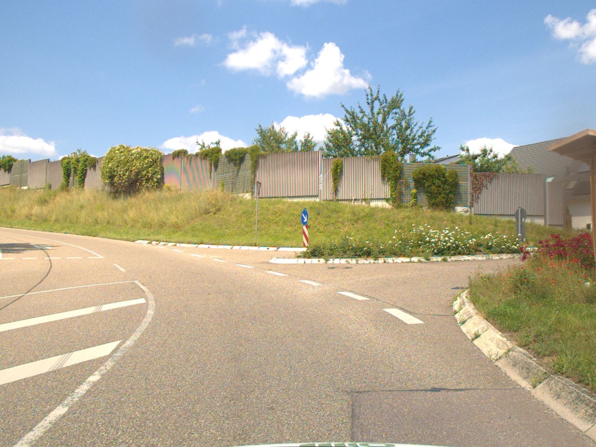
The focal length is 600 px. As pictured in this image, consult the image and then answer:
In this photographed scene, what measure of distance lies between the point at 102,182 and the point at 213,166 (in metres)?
20.2

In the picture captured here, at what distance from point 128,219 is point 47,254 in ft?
69.7

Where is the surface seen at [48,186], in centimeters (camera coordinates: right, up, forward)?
(-2909, 417, 7114)

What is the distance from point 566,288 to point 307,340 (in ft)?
13.8

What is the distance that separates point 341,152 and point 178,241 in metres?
13.0

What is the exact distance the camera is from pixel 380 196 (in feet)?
127

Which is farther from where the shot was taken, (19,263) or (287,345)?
(19,263)

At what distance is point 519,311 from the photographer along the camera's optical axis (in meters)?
7.63

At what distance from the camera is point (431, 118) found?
42.2m

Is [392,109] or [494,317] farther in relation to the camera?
[392,109]

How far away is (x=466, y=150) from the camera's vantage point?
46622 mm

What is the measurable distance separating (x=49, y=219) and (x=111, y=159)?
29.9 ft

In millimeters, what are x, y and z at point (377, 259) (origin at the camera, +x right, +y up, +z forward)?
(2877, -1243, 21658)

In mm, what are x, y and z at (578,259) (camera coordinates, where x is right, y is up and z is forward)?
(5881, -726, 12441)

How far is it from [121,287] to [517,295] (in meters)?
9.04

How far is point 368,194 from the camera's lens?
128 ft

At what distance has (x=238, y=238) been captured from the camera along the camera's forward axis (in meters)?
35.0

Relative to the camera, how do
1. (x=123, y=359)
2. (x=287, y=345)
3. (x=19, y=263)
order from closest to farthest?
(x=123, y=359), (x=287, y=345), (x=19, y=263)

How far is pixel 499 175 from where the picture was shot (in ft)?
127

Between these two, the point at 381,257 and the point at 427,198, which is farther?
the point at 427,198

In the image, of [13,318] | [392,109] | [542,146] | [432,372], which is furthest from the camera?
[542,146]

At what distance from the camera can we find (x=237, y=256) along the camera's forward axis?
2555cm

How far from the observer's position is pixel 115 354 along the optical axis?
703 cm
